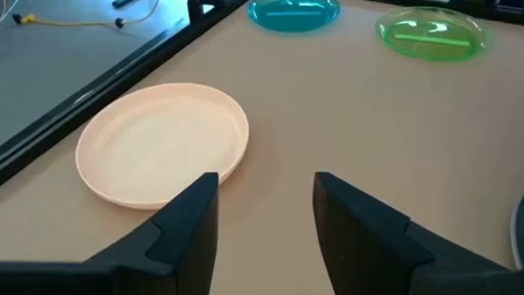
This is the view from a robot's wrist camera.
Right or left: which way to slide the gripper toward the cream plate at (169, 134)? Tell me briefly.
Left, no doubt.
how far ahead along the gripper direction is the cream plate at (169, 134)
Tell me briefly.
About 11.9 inches, forward only.
